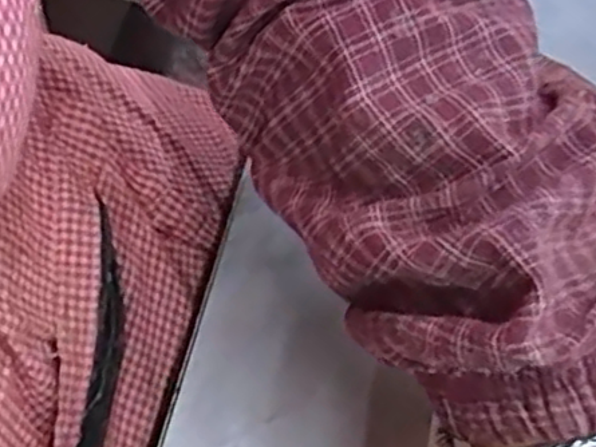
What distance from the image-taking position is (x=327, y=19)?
0.203 m

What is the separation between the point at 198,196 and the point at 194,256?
30 millimetres

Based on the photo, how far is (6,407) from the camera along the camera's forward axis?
0.881 feet

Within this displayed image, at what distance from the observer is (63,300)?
0.293 metres

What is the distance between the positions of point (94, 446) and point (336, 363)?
9.8 centimetres

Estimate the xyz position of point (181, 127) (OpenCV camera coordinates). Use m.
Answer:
(-0.059, -0.049, 0.399)

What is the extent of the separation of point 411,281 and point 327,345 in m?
0.116

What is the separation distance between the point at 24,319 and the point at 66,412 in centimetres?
4.0

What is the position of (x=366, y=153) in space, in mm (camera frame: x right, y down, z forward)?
(17, -18, 207)

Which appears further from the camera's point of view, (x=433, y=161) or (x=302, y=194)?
(x=302, y=194)

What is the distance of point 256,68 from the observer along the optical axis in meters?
0.233

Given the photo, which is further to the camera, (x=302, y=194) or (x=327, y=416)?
(x=327, y=416)

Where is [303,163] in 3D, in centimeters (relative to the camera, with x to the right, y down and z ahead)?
(0.1, -1.8, 23.9)

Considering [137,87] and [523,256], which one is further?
[137,87]

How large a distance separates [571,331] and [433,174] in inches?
1.89

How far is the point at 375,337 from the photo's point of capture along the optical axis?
21.2 centimetres

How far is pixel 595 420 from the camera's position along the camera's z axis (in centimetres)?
19.1

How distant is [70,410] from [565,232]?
185 millimetres

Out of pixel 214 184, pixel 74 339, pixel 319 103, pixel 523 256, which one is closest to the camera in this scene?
pixel 523 256

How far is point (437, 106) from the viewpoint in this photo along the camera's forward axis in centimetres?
20.0

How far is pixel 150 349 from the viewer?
34.4 centimetres

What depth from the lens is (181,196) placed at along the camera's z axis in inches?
14.55

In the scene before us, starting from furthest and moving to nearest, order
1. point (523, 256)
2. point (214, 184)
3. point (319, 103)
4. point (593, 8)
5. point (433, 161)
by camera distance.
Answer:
point (593, 8), point (214, 184), point (319, 103), point (433, 161), point (523, 256)
